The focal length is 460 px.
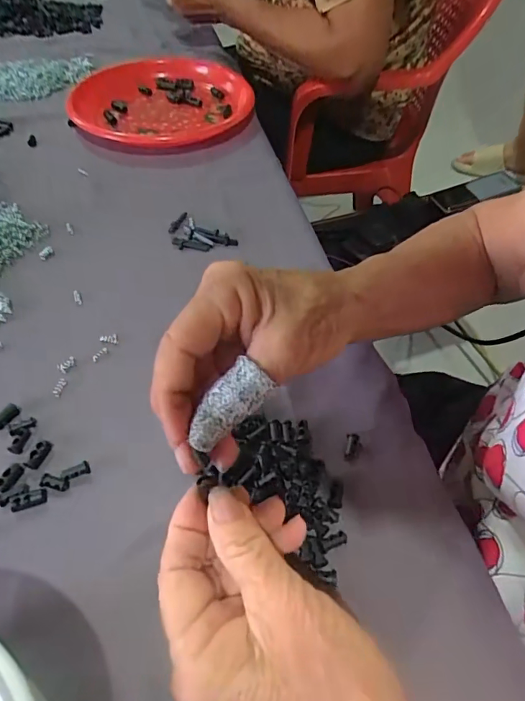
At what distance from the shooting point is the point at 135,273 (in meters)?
0.414

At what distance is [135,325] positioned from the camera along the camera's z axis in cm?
37.2

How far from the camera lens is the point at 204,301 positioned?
0.206 m

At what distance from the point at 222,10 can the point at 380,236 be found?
0.393 m

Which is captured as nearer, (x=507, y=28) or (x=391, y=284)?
(x=391, y=284)

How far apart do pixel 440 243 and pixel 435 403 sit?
0.198m

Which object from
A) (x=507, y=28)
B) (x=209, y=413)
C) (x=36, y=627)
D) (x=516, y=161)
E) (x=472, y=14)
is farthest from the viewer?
(x=516, y=161)

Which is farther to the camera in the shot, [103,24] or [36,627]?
[103,24]

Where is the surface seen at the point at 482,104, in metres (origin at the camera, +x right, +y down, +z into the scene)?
(0.655, -0.732, 1.367)

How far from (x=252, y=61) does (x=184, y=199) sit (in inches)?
17.33

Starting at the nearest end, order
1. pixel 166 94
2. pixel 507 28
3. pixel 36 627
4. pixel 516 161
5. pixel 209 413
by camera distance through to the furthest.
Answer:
pixel 209 413 → pixel 36 627 → pixel 166 94 → pixel 507 28 → pixel 516 161

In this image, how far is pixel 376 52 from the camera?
27.06 inches

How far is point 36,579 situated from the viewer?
0.254 meters

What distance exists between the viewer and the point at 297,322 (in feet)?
0.694

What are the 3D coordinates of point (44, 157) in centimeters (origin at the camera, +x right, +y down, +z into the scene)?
(-24.7, -21.9, 52.1)

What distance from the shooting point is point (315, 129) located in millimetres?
729

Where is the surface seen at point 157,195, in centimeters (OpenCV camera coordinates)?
(-10.7, -15.7, 46.4)

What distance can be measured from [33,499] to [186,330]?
161 mm

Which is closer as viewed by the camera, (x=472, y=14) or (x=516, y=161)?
(x=472, y=14)

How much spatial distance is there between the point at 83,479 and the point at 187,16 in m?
0.699

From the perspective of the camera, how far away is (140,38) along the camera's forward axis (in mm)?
746

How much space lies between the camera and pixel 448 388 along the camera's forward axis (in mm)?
467

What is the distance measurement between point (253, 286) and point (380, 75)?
61.8 centimetres
